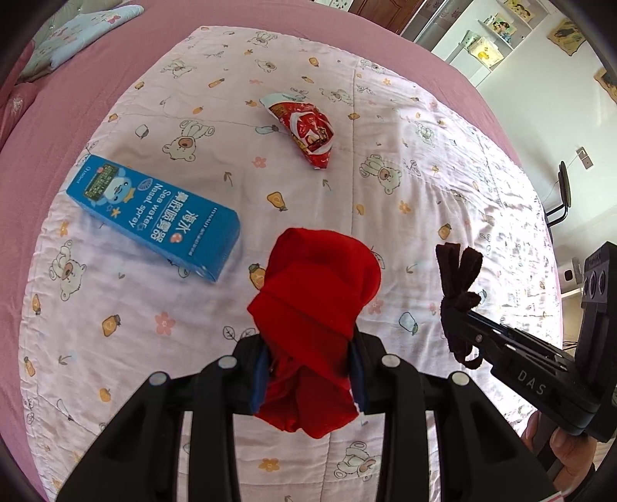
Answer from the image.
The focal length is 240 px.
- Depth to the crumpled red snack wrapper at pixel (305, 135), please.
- around 22.7 cm
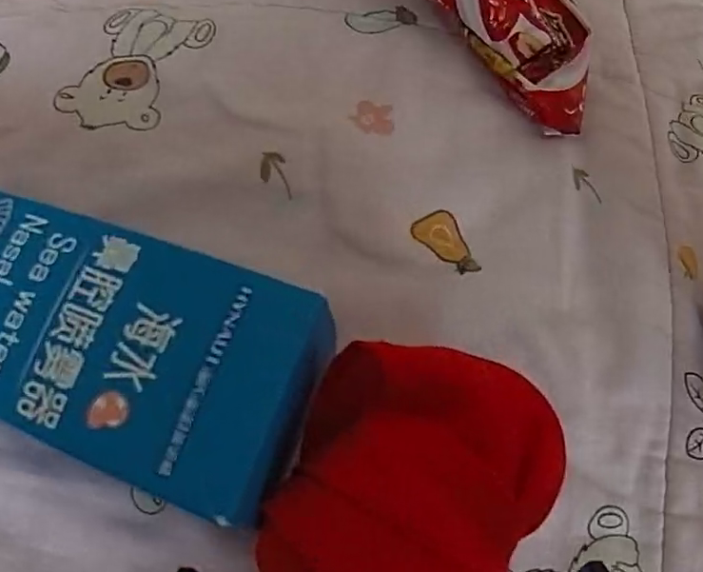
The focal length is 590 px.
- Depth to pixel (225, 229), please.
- around 16.1 cm
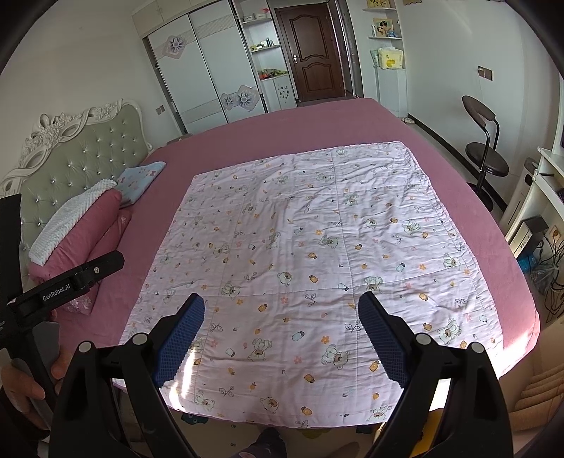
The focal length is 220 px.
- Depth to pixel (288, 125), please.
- around 127.8 cm
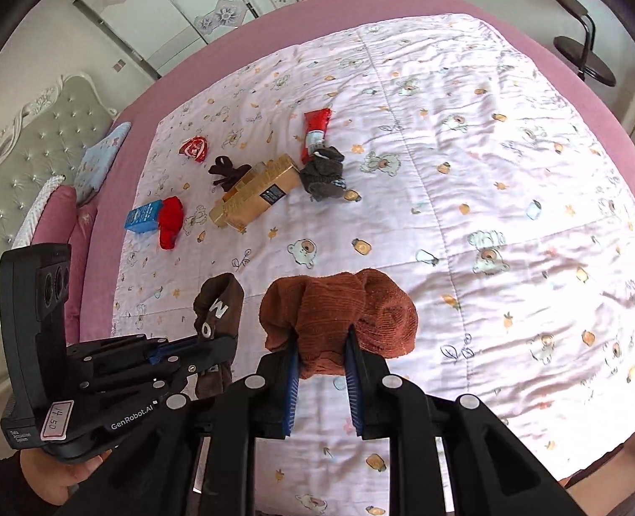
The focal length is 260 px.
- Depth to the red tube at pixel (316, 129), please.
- around 36.0 cm
